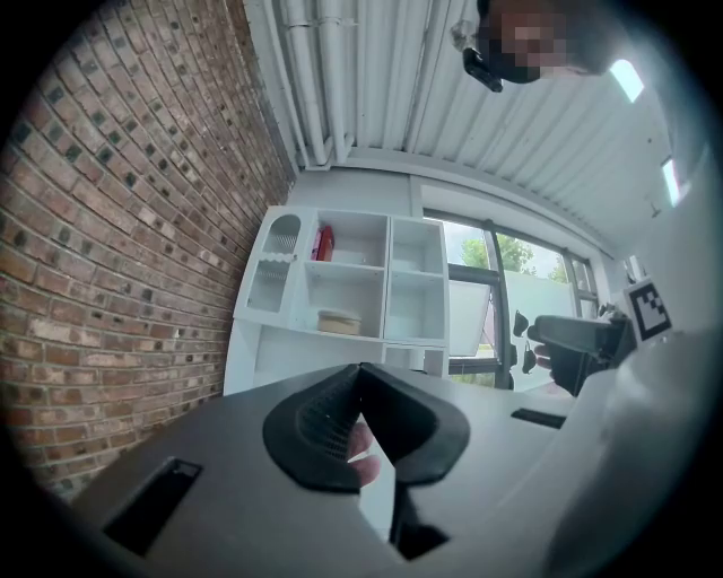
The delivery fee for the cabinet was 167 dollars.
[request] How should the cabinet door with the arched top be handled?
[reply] Open it gently and avoid knocking its panels, since they look like glass and could break.
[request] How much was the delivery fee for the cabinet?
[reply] 167 dollars
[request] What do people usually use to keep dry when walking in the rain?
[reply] An umbrella or a raincoat
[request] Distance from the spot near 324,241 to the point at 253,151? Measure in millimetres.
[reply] 704 millimetres.
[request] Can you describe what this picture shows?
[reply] It is a fisheye view past a dark gripper into a room with a brick wall, a white shelving cabinet, large windows and a white ribbed ceiling, with a person partly visible at the top.
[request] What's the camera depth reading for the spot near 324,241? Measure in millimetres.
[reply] 913 millimetres.
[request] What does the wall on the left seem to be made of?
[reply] It seems to be made of reddish-brown bricks with mortar between them.
